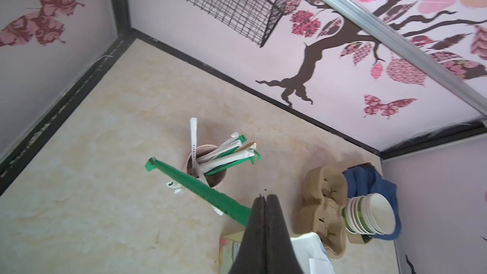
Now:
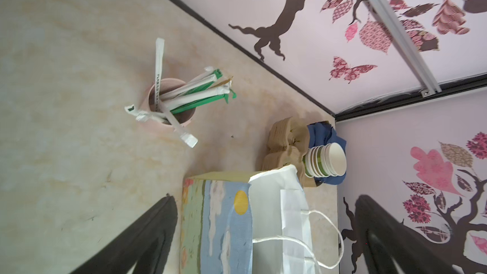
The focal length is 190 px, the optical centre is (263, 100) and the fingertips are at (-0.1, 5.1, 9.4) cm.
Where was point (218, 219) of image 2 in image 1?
out of view
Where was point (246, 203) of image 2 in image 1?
out of view
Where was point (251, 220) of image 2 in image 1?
out of view
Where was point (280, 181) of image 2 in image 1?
[308, 248]
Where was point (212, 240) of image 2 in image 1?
out of view
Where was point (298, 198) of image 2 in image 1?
[327, 271]
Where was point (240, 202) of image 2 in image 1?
out of view
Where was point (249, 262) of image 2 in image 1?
out of view
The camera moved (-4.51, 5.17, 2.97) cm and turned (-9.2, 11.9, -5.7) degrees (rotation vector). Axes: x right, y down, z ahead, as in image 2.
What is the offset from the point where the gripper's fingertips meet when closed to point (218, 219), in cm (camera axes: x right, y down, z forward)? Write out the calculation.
In image 1: out of view, so can't triangulate
Depth ≈ 28.6 cm
Right of the camera ≈ -6.8 cm
Down from the camera ≈ 16.8 cm
From the fingertips = (right, down, depth) − fingertips = (-6.8, 16.8, 28.6) − (-0.1, 5.1, 9.4) = (-6.7, 11.7, 19.2) cm
Between the fingers? no
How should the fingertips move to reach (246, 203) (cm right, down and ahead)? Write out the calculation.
In image 1: out of view, so can't triangulate
Depth ≈ 25.0 cm
Right of the camera ≈ -2.2 cm
Down from the camera ≈ 12.8 cm
From the fingertips = (right, down, depth) − fingertips = (-2.2, 12.8, 25.0) − (-0.1, 5.1, 9.4) = (-2.1, 7.7, 15.6) cm
Between the fingers? no
